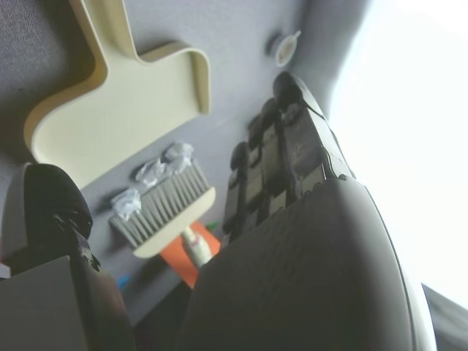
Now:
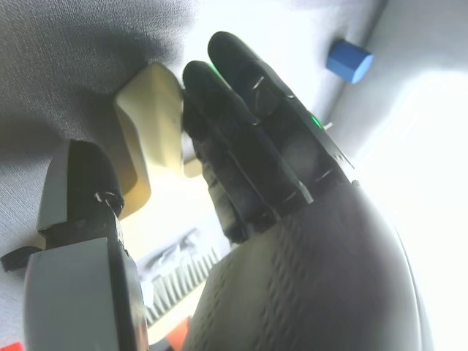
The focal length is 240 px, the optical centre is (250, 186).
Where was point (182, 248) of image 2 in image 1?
[163, 162]
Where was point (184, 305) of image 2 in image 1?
[176, 224]
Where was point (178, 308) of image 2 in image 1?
[171, 226]
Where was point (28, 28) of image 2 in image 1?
out of view
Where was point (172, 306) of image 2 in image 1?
[164, 223]
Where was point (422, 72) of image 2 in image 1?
out of view
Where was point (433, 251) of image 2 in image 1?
[412, 165]
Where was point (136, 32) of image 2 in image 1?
out of view
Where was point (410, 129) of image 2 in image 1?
[381, 32]
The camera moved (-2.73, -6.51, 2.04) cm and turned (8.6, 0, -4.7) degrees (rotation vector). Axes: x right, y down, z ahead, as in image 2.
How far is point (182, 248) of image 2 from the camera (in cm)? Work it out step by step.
In image 1: (163, 162)
Lens distortion: small
Without the rotation = (163, 162) rotated by (-8.6, 0, 4.7) degrees = (164, 191)
Disparity in y = 191 - 248 = -57 px
Pixels from centre = 191 - 186 = 5 px
Depth = (focal length * move down - pixels from centre * move ahead) / disparity = (240 * (-6.51) - 5 * 2.04) / (-57) = (-1562.4 - 10.2) / (-57) = -1572.6 / (-57) = 27.6 cm
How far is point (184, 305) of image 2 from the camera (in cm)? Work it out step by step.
In image 1: (176, 224)
Lens distortion: small
Without the rotation = (176, 224) rotated by (-8.6, 0, 4.7) degrees = (169, 256)
Disparity in y = 256 - 305 = -49 px
Pixels from centre = 256 - 186 = 70 px
Depth = (focal length * move down - pixels from centre * move ahead) / disparity = (240 * (-6.51) - 70 * 2.04) / (-49) = (-1562.4 - 142.8) / (-49) = -1705.2 / (-49) = 34.8 cm
